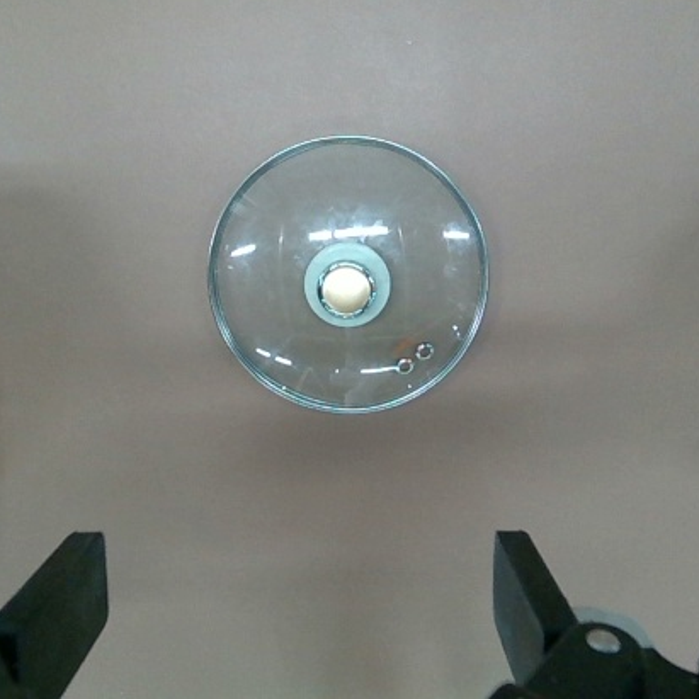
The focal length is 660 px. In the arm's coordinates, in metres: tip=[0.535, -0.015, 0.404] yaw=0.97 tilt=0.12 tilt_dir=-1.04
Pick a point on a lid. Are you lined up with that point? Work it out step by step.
Lid: pixel (351, 272)
Where the gripper would land: (353, 288)
Offset right in the image ≈ -0.002 m
Offset up in the image ≈ 0.011 m
Image right, in the arm's axes = (cos(yaw), sin(yaw)) = (cos(0.97), sin(0.97)) = (0.565, 0.825)
Image up, in the arm's axes = (-sin(yaw), cos(yaw)) = (-0.825, 0.565)
Move = offset right × image right + offset up × image up = -0.002 × (0.565, 0.825) + 0.011 × (-0.825, 0.565) = (-0.010, 0.005) m
New position = tip + move = (0.535, -0.015) + (-0.010, 0.005) = (0.525, -0.010) m
Distance to move = √((-0.010)² + 0.005²) = 0.011 m
Lined up (within 0.02 m)? 0.011 < 0.02, so yes
